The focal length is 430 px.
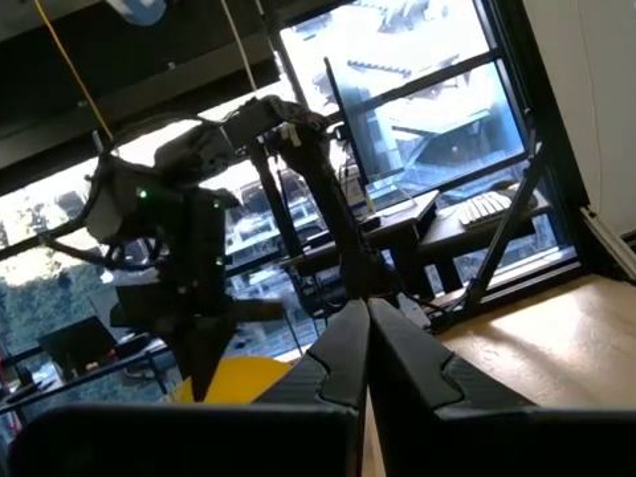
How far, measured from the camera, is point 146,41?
10.432 ft

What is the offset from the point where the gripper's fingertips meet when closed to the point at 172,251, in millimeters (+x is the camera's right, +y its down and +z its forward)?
(-152, -8, 306)

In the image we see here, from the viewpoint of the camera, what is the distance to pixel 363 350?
0.07 metres

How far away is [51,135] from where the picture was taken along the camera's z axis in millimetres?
3219

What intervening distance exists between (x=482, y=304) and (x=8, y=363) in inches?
153.97

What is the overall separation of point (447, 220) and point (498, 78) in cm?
243.4

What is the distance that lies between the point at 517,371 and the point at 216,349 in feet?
1.22

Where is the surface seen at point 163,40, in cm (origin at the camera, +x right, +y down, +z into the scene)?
(-113.7, -146.0, 317.9)

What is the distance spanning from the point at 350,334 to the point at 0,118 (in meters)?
4.01

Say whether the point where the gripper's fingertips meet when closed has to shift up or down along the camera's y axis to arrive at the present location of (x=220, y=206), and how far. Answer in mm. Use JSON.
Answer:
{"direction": "up", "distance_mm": 54}

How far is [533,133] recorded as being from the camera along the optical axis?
721 millimetres

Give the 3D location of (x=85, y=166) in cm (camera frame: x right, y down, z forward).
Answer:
(-179.8, -55.8, 334.3)

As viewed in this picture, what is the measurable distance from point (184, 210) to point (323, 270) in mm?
1015

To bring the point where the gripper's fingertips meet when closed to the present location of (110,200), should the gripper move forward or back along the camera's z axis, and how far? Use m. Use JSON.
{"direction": "forward", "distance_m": 0.289}

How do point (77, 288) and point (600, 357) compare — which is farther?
point (77, 288)

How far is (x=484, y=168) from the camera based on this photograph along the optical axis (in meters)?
3.37

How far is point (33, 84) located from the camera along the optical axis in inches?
125.34

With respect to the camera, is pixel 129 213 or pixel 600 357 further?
pixel 600 357

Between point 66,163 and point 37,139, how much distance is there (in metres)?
0.25

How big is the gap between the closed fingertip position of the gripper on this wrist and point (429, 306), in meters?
0.71

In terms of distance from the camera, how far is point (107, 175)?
0.40 meters

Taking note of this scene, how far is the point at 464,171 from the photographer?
338.2 centimetres

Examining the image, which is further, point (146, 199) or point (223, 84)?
point (223, 84)

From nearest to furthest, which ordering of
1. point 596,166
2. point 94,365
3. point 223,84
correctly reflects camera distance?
point 596,166, point 94,365, point 223,84

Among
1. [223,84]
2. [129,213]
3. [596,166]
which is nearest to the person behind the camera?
[129,213]

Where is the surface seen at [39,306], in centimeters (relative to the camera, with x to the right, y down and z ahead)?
(-221.4, 54.3, 342.1)

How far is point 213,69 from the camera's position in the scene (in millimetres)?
3205
